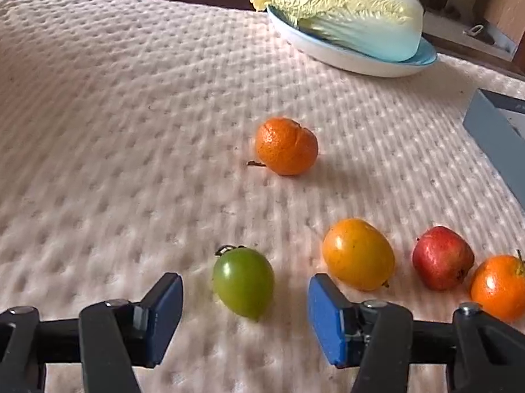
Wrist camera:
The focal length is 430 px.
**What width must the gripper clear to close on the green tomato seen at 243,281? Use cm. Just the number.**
2.8

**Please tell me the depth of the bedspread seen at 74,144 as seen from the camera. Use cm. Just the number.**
26.4

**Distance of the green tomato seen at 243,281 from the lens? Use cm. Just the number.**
18.4

